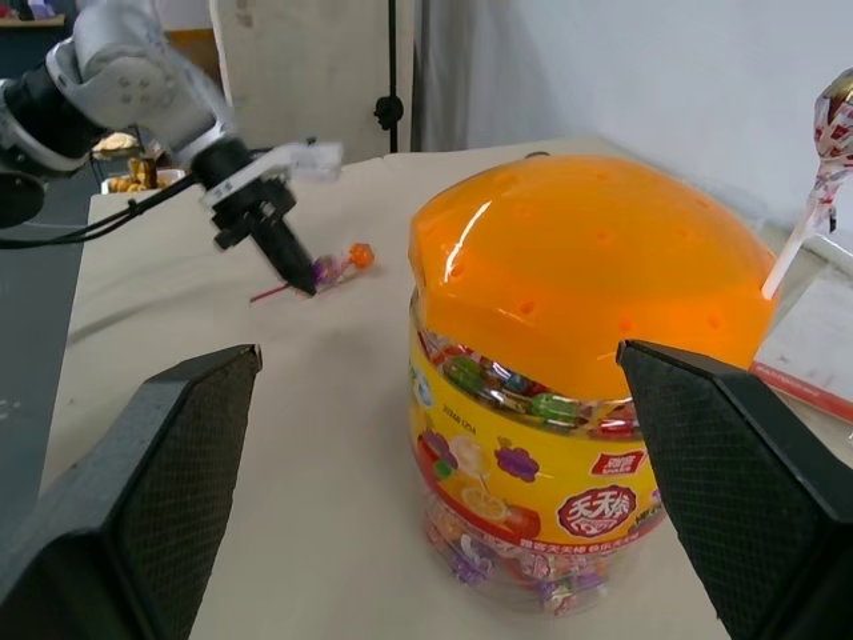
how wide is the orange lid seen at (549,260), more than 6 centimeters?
yes

